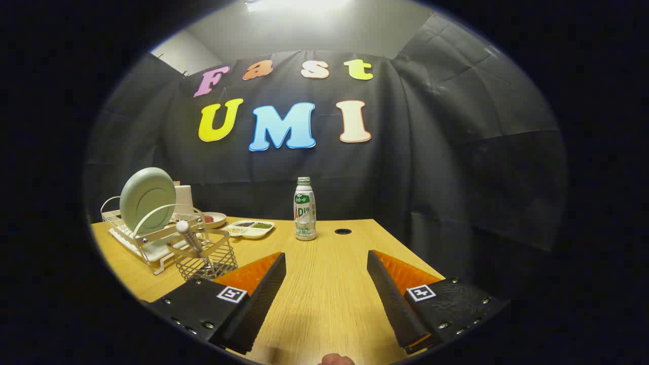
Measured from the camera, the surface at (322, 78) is 777 millimeters away.
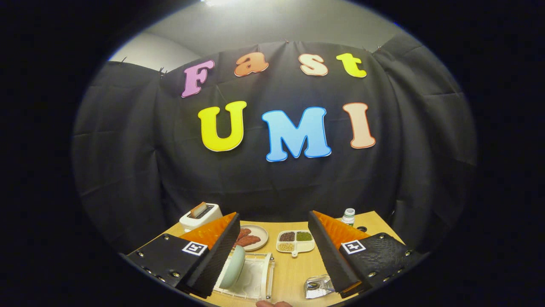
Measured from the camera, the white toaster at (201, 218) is 463 millimeters away.
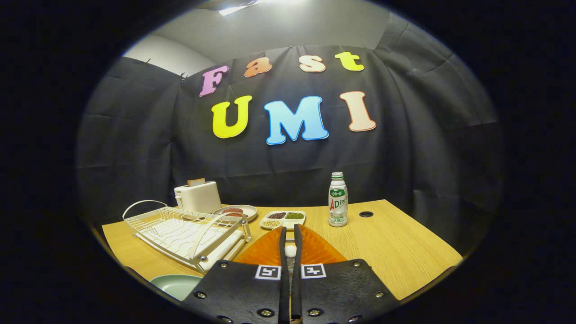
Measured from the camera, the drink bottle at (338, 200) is 409 millimeters away.
